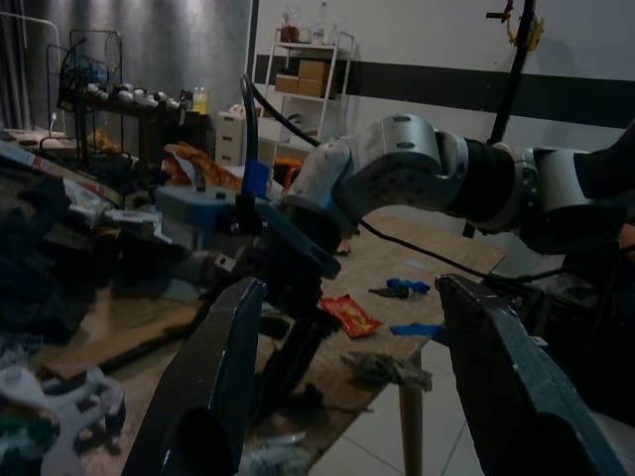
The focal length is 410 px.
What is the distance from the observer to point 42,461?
218 millimetres

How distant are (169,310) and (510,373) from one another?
37.6 cm

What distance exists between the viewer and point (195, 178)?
67.1cm

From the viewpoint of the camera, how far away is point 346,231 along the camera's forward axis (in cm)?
31.0

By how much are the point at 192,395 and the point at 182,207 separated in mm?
201

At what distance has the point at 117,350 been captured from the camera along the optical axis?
308 mm

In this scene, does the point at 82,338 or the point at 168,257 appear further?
the point at 168,257

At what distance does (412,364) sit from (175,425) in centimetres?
33.3

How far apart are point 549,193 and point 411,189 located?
0.11 m

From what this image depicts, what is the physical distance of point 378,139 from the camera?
0.28 m

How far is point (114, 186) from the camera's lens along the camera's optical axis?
0.60 metres

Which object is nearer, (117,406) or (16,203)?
(117,406)

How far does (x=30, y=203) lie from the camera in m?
0.35

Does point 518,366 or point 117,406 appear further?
point 117,406

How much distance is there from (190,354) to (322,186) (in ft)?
0.74

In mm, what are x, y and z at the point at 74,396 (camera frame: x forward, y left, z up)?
(260, 158, -104)

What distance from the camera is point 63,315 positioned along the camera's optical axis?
0.33 meters

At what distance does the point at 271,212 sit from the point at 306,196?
0.137ft

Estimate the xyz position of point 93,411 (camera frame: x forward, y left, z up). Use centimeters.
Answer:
(25.4, 14.2, -11.0)

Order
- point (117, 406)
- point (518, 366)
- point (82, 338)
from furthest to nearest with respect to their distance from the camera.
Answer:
1. point (82, 338)
2. point (117, 406)
3. point (518, 366)

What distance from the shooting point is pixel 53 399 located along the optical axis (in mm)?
255

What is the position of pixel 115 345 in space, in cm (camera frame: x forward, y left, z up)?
(31.4, 15.9, -8.5)

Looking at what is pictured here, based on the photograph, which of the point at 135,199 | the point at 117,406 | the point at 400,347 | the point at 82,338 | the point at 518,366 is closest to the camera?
the point at 518,366
